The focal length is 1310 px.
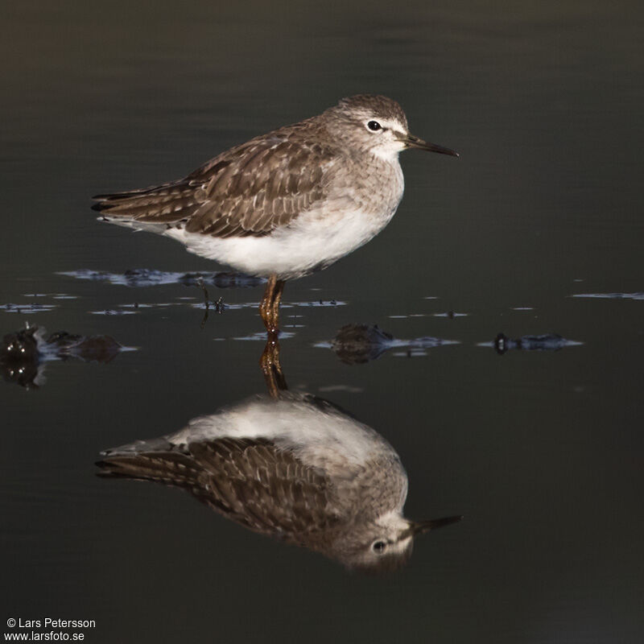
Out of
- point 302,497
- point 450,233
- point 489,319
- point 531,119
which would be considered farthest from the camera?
point 531,119

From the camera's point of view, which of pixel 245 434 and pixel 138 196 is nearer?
pixel 245 434

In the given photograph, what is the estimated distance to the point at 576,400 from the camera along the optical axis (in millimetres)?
8477

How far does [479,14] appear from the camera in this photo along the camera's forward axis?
29484 mm

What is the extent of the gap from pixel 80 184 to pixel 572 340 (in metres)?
7.61

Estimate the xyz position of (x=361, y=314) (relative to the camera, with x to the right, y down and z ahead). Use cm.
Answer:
(32, -6, 1091)

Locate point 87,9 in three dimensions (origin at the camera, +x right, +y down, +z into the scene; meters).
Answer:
(-4.90, -6.53, 27.42)

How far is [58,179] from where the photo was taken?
15.8 meters

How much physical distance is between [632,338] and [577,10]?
20755mm

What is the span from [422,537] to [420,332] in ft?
12.7

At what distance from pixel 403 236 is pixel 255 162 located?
312 cm

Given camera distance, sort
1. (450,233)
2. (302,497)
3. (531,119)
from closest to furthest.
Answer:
(302,497)
(450,233)
(531,119)

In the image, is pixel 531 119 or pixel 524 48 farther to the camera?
pixel 524 48

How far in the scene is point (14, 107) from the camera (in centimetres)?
2077

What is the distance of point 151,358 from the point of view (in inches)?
378

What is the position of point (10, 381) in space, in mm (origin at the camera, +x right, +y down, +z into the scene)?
(-2152, 409, 9078)

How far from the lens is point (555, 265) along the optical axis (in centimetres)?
1236

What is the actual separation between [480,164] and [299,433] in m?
9.03

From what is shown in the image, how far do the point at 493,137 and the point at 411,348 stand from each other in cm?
859

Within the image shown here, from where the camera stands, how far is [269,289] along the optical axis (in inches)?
416

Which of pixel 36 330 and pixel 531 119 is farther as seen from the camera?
pixel 531 119

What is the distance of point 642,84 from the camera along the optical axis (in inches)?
862

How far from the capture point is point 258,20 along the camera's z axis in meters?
27.0
